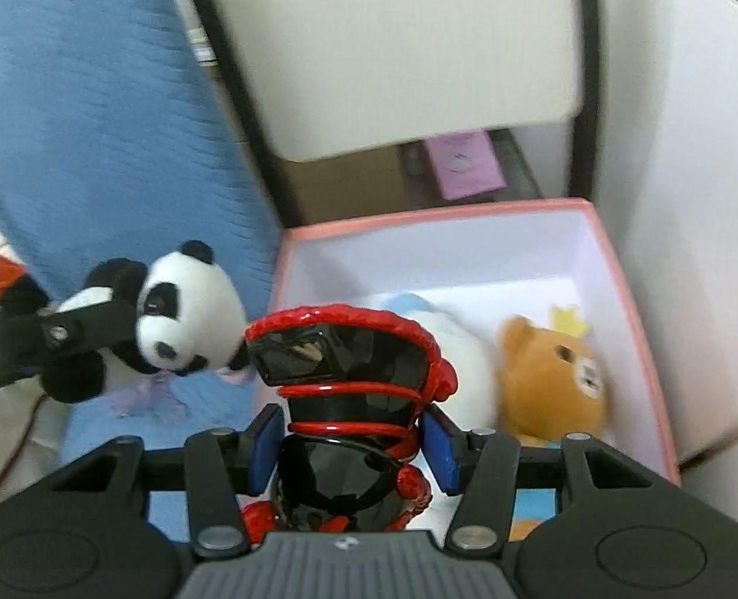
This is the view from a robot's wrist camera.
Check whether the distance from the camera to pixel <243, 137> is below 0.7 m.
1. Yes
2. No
1
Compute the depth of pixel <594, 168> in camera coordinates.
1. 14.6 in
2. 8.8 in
1
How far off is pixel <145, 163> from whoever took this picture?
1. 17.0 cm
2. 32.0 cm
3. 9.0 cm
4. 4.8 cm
2
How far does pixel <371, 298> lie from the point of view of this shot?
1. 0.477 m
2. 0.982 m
1
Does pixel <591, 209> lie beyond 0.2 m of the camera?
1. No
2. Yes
2
